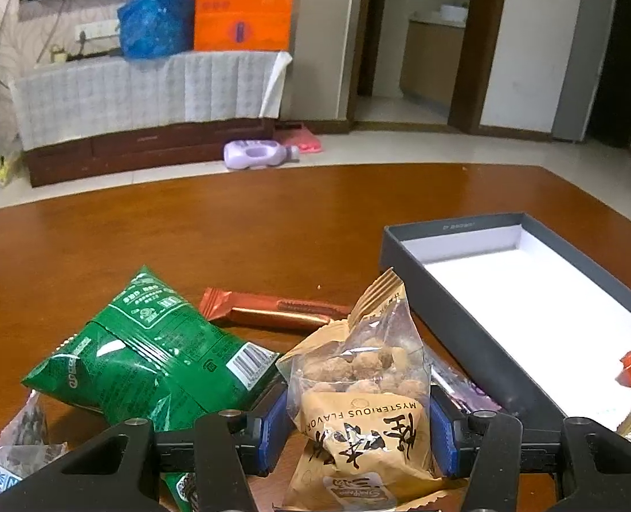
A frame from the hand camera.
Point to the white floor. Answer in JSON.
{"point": [521, 294]}
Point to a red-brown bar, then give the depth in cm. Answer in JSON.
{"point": [276, 308], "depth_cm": 30.0}
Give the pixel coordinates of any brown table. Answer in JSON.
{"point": [235, 231]}
